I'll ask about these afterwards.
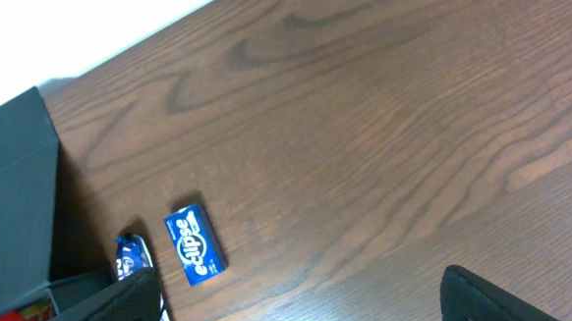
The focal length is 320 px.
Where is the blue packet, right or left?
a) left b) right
a
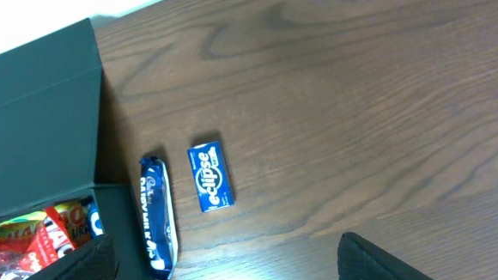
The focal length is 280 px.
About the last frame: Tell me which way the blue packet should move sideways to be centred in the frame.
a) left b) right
b
